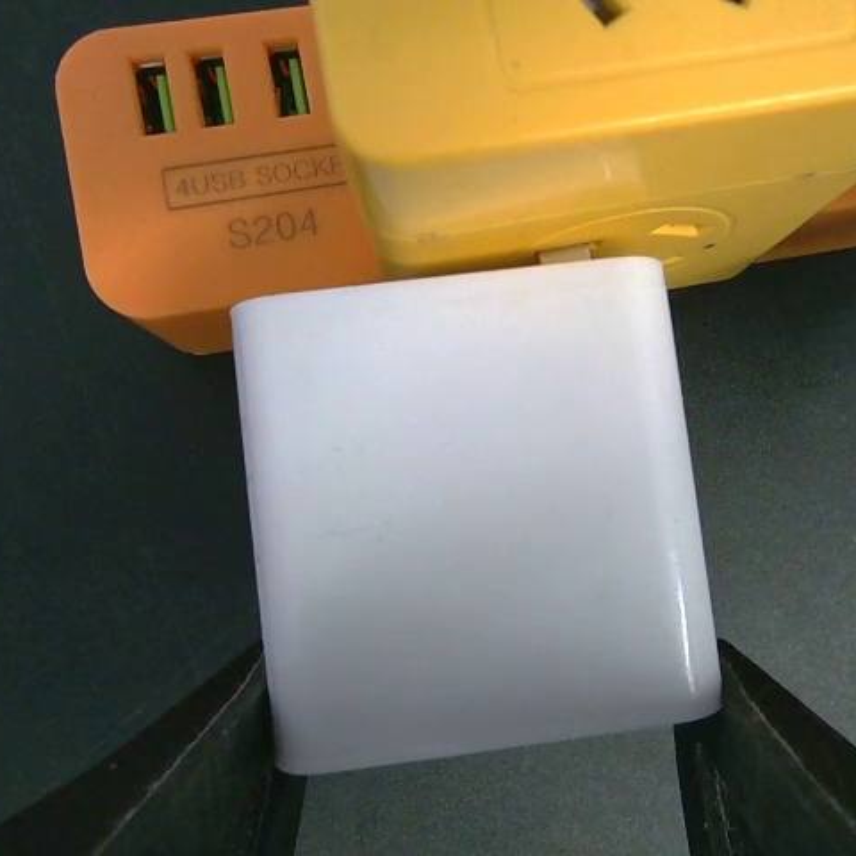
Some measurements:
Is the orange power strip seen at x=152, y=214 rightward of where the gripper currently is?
No

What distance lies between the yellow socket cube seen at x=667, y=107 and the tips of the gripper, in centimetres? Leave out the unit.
7.3

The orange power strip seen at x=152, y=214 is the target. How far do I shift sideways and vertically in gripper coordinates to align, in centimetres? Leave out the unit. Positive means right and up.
(-5.1, 5.6)

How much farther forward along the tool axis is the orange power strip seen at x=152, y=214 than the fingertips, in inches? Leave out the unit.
1.3

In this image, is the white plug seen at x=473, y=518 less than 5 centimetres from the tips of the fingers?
Yes

